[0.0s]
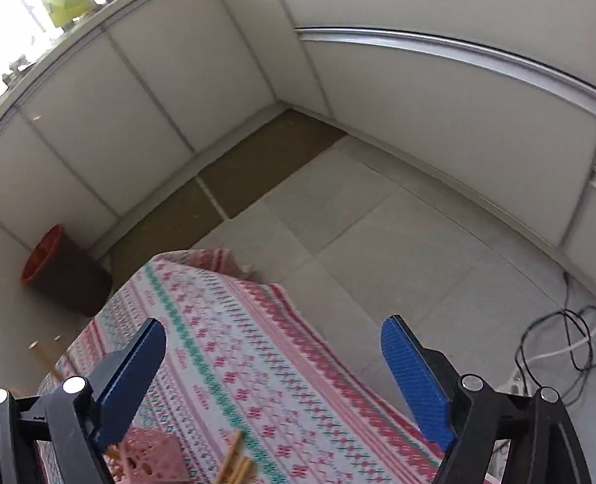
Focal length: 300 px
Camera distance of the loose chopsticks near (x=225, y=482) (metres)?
From the lens, the loose chopsticks near (x=225, y=482) is about 0.253m away.
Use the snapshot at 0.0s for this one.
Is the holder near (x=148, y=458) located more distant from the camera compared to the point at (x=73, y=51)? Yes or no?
no
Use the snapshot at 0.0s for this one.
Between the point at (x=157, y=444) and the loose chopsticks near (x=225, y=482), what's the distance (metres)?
Straight-line distance, the point at (x=157, y=444) to the loose chopsticks near (x=225, y=482): 0.088m.
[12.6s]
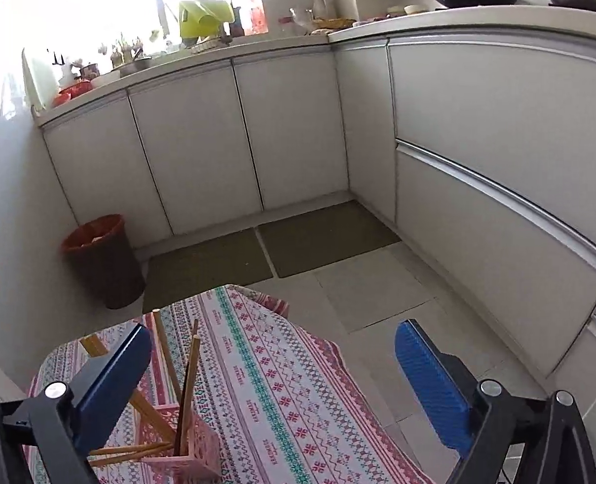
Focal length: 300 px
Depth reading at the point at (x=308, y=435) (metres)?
The depth of the point at (x=308, y=435) is 0.344m.
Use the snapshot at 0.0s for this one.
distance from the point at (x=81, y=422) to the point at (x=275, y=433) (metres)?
The actual distance between the point at (x=81, y=422) and the point at (x=275, y=433) is close to 0.281m.
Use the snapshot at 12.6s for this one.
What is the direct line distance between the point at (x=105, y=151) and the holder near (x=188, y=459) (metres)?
The segment joining the point at (x=105, y=151) and the holder near (x=188, y=459) has a length of 1.093m.
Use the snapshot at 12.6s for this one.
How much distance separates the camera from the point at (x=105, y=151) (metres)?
Relative to the camera, the point at (x=105, y=151) sits at a depth of 0.946m.
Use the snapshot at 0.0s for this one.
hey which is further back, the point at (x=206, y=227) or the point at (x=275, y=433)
Measured from the camera, the farther of the point at (x=206, y=227) and the point at (x=275, y=433) is the point at (x=206, y=227).
